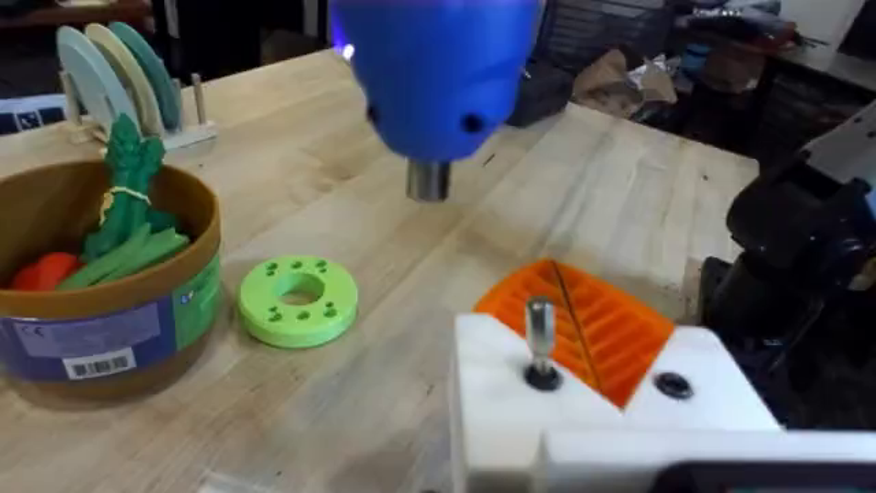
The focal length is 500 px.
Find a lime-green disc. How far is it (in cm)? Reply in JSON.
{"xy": [299, 293], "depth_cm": 39.9}
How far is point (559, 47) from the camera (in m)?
1.747
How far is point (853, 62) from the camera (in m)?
1.849
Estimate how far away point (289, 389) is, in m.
0.329
